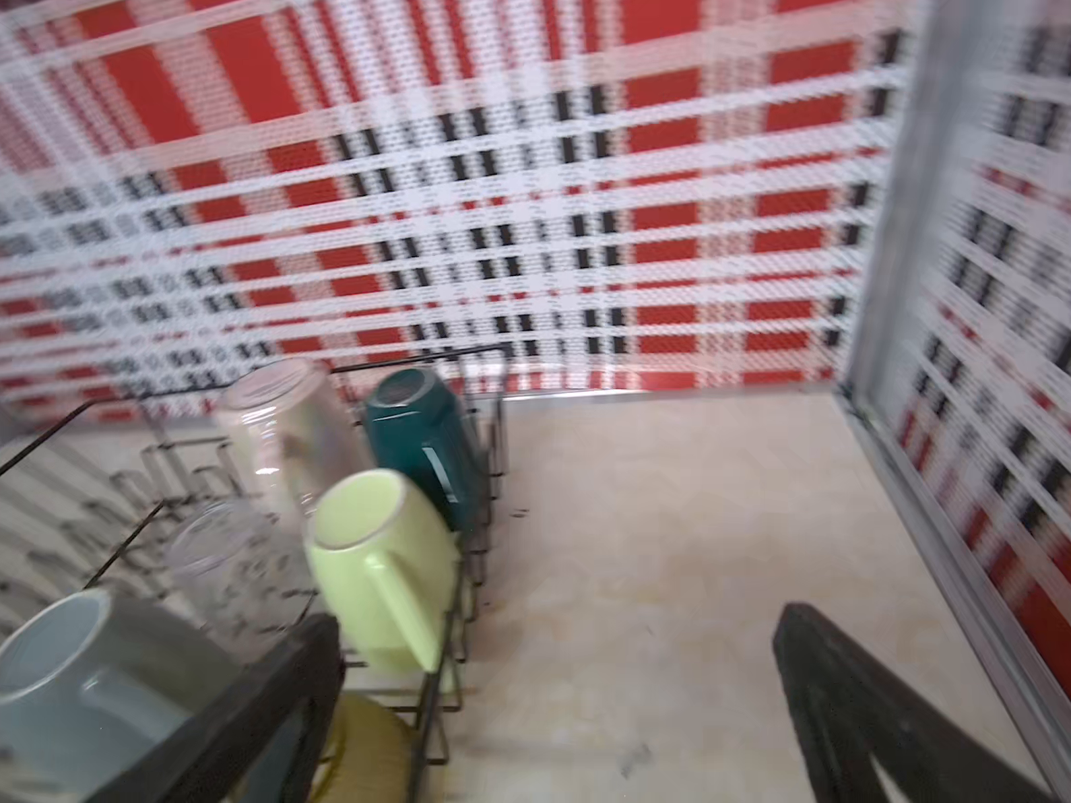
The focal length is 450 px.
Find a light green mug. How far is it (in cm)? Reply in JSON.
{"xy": [378, 540], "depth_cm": 24.4}
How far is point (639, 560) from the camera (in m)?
0.352
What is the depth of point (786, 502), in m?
0.369
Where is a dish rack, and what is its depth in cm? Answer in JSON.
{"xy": [73, 509], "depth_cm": 53.4}
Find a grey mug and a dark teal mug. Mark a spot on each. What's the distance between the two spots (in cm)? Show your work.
Grey mug: at (95, 680), depth ~ 21.8 cm
Dark teal mug: at (418, 430), depth ~ 32.1 cm
Offset in the image plane ~ 16.3 cm
Depth offset = 32.1 - 21.8 = 10.3 cm
Total distance = sqrt(offset in the image plane**2 + depth offset**2) = sqrt(16.3**2 + 10.3**2) = 19.3 cm
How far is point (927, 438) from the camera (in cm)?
41.1
